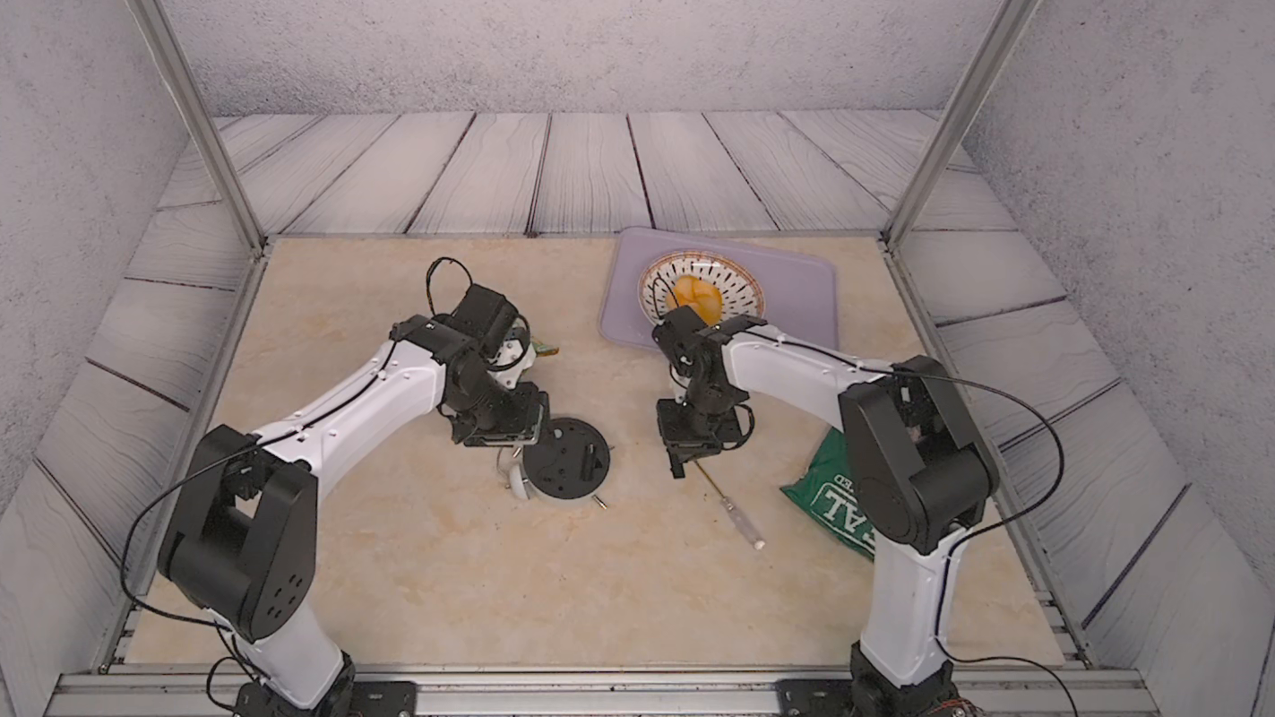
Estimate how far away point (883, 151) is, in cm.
113.5
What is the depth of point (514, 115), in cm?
108.3
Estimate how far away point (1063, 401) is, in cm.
88.3
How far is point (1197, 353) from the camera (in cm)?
69.9
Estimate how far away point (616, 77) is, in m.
1.031
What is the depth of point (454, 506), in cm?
91.0
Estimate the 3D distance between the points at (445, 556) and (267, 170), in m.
0.706
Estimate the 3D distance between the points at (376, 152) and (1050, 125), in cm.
97.7
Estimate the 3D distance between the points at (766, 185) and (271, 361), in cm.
88.5
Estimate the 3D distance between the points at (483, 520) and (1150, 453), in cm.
78.2
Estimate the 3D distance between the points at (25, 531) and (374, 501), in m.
0.380
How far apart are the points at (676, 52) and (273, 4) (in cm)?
57.7
